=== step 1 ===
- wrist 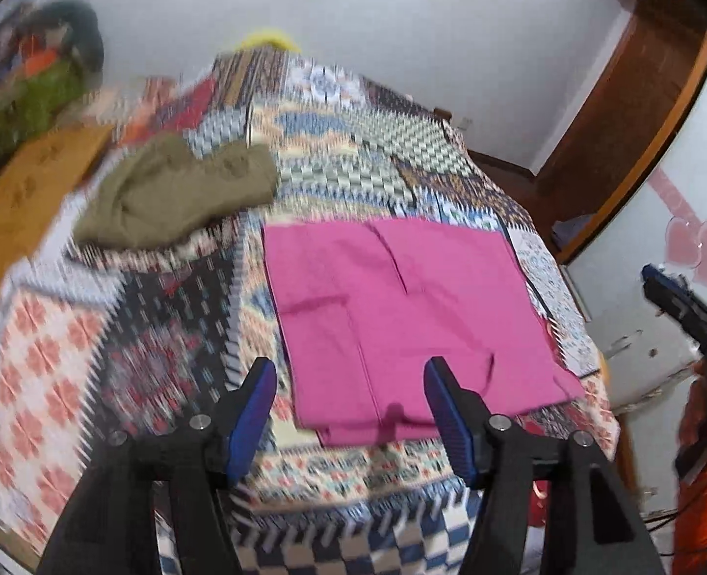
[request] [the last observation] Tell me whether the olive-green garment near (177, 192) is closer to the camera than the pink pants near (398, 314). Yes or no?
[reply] no
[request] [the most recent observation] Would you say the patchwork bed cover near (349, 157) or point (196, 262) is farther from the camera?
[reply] the patchwork bed cover near (349, 157)
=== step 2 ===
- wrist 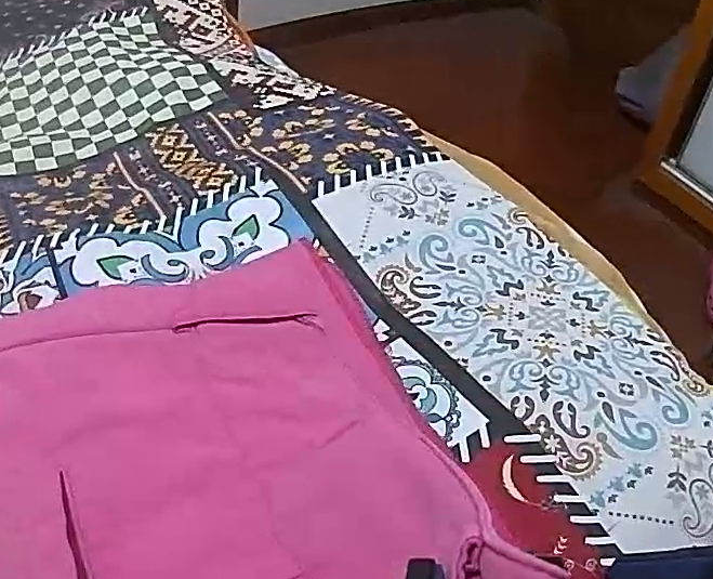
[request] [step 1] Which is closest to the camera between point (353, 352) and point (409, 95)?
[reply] point (353, 352)
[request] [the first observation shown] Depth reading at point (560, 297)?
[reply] roughly 392 millimeters
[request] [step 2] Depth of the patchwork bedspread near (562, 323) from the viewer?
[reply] roughly 306 millimeters
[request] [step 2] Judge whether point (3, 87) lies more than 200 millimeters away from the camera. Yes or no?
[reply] yes
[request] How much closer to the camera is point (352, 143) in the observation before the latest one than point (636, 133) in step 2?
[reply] 1172 millimeters
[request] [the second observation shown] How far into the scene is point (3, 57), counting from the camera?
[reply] roughly 523 millimeters
